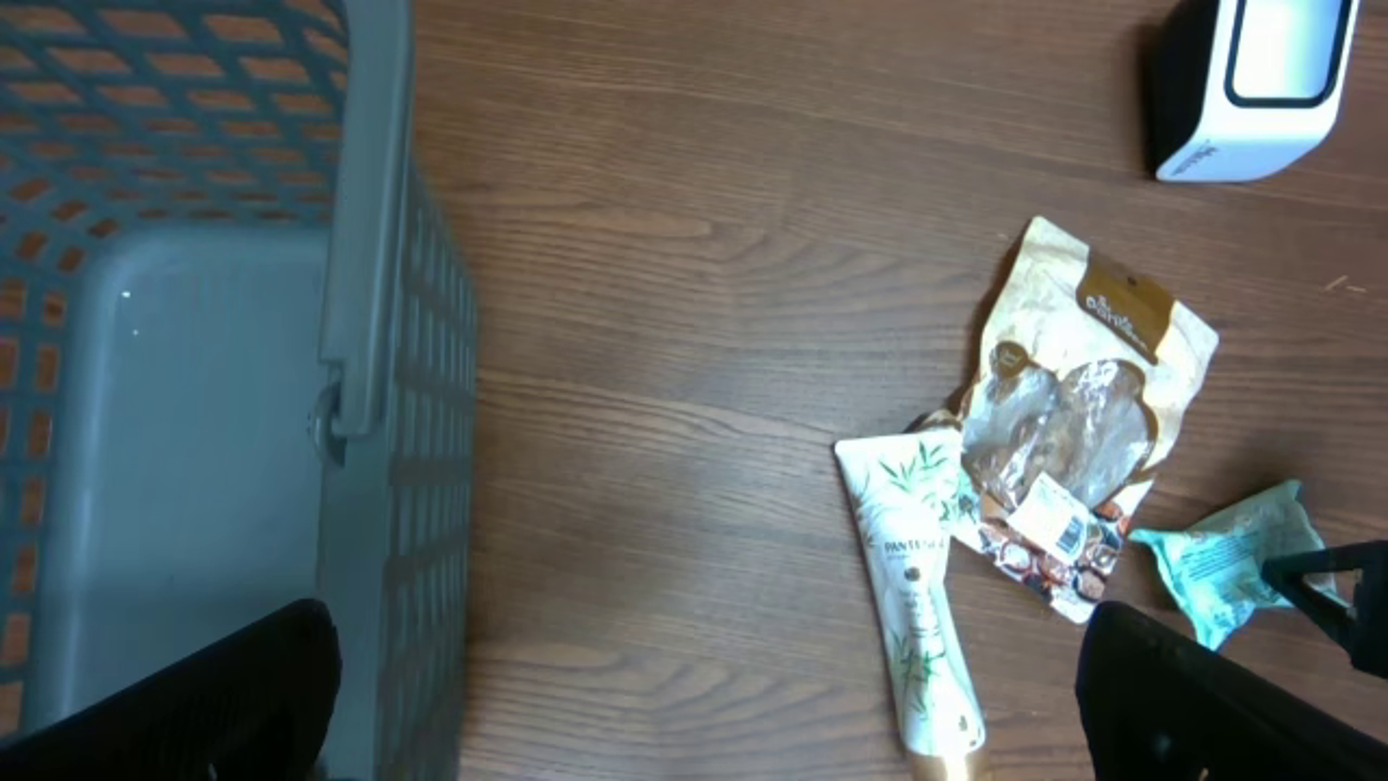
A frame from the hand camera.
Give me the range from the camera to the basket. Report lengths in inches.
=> 17.4 inches.
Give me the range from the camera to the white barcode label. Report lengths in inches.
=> 17.1 inches.
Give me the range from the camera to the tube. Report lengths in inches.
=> 17.0 inches.
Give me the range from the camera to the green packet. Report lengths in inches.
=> 17.7 inches.
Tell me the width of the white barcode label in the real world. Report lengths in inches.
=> 1.8 inches.
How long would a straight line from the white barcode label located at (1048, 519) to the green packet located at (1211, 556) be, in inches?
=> 4.6 inches.
